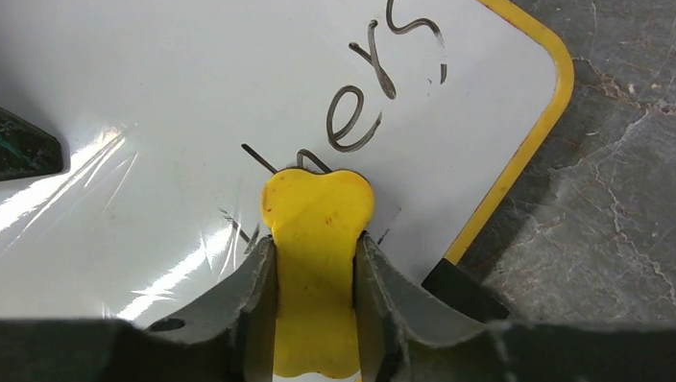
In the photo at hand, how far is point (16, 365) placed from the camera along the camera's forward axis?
0.101 feet

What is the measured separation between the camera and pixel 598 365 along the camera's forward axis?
1.29 inches

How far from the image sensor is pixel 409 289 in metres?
0.10

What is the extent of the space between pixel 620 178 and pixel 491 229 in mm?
49

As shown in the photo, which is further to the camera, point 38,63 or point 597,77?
point 597,77

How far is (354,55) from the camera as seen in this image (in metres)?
0.15

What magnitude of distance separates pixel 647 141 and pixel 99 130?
20.1 cm

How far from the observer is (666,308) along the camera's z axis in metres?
0.14

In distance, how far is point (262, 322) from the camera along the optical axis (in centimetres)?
8.9

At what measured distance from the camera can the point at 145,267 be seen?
15.0 centimetres

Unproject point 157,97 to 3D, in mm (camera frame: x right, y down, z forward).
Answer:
(-65, -34, 148)

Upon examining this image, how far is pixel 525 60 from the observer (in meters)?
0.15

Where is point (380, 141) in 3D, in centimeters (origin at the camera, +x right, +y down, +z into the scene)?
(1.5, -1.8, 15.0)

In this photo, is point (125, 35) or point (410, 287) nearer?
point (410, 287)

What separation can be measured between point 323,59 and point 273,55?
1.8 cm

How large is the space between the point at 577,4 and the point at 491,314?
14.1cm

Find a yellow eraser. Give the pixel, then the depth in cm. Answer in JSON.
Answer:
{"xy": [316, 202], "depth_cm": 13.5}
